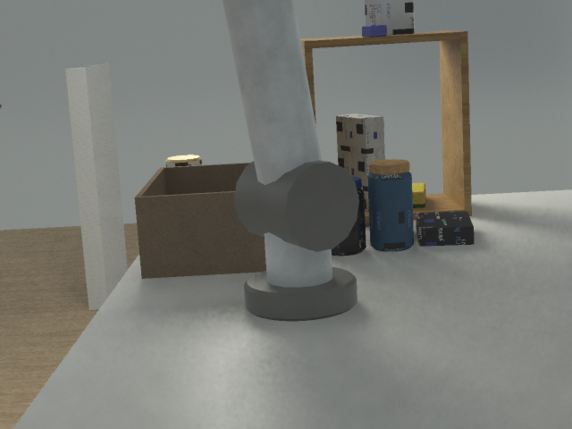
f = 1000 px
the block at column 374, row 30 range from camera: 1.70m
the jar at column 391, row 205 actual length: 0.14m
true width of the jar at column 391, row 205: 0.07m
